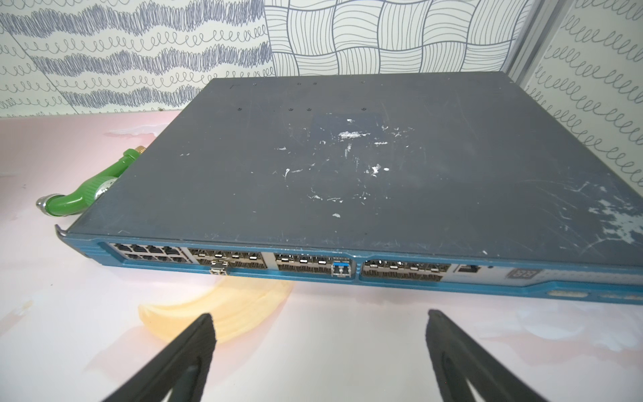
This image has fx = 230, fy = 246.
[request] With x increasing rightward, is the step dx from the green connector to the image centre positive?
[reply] yes
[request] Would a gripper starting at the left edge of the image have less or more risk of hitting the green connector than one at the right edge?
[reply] more
